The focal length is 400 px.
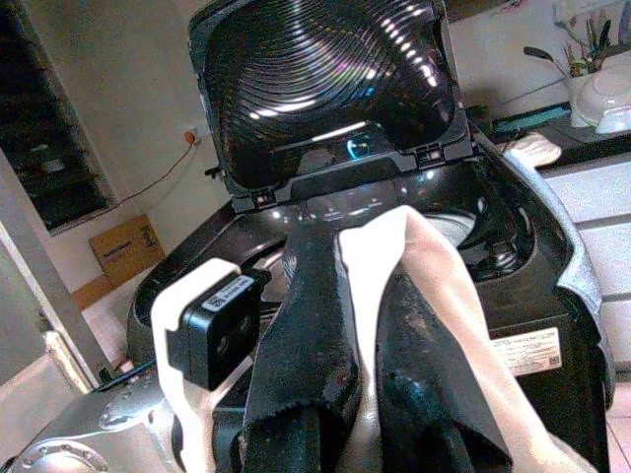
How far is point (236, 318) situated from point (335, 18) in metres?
0.661

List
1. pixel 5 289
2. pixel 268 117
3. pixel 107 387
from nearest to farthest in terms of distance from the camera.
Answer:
pixel 107 387, pixel 5 289, pixel 268 117

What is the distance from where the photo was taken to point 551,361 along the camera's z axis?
39.1 cm

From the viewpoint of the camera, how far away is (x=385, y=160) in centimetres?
74.9

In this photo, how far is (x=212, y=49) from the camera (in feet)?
2.502

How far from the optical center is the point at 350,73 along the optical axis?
698 millimetres

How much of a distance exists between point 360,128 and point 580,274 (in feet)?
1.511

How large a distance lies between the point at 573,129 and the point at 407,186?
0.575 m

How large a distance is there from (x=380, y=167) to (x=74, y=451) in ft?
2.146

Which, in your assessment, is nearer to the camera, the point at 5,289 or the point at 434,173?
the point at 5,289

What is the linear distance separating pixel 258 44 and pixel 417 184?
1.285 ft

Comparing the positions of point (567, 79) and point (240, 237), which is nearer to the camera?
point (240, 237)

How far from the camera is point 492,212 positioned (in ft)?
1.669

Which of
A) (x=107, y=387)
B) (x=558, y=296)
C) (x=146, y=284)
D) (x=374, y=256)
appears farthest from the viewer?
(x=146, y=284)

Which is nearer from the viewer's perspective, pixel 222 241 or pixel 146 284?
pixel 146 284

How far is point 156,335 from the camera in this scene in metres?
0.159

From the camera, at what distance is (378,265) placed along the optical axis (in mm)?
69

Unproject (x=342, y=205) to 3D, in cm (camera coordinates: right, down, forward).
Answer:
(5.7, -5.5, 81.2)

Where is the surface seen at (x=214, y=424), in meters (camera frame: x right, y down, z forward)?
(-0.042, 0.080, 0.166)

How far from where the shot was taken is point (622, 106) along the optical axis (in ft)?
2.965

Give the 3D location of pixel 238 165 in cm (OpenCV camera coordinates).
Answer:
(-15.7, -13.9, 81.9)

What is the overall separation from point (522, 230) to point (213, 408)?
1.219 feet

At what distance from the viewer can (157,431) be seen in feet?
0.625
